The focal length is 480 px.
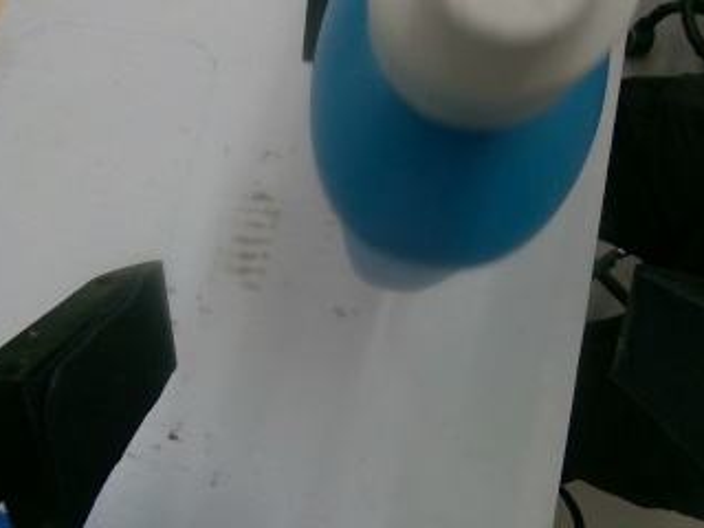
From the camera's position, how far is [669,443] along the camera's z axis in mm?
394

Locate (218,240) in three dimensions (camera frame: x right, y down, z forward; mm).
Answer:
(-99, -17, 352)

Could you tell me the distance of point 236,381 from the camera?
1.093 feet

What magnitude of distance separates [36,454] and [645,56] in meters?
1.349

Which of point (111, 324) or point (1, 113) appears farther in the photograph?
point (1, 113)

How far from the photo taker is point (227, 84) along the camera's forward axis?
0.374 meters

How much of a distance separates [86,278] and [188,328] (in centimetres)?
9.0

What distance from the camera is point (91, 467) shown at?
0.069 m

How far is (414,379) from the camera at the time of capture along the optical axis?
0.324 m

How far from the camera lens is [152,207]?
14.20 inches

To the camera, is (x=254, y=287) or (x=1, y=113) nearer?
(x=254, y=287)

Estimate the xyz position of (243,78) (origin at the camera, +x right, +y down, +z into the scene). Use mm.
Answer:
(-86, -146, 374)

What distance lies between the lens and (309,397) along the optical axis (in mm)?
327

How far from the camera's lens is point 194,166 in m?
0.364

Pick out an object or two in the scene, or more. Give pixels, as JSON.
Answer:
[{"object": "bottle", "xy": [452, 174]}]

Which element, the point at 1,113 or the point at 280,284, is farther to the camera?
the point at 1,113

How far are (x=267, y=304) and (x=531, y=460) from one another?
0.205 meters

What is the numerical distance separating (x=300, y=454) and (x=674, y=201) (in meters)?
0.404
